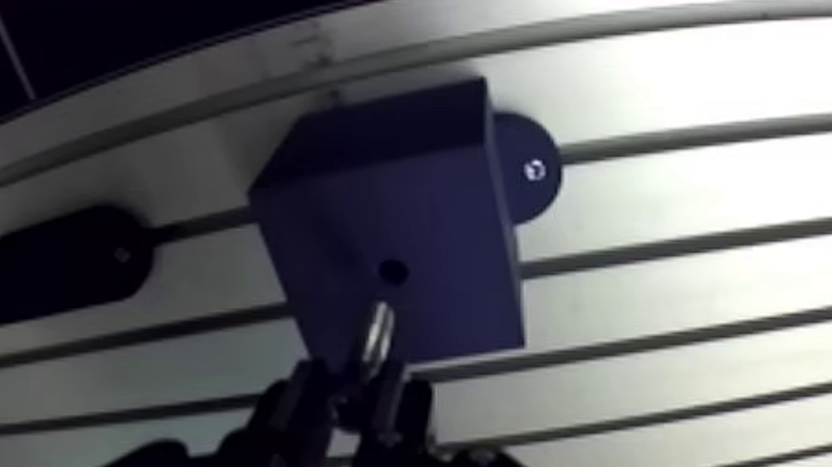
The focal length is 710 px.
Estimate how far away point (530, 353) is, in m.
0.33
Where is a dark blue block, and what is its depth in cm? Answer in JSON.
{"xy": [377, 194], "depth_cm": 20.7}
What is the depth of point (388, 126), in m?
0.23
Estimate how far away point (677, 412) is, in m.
0.36
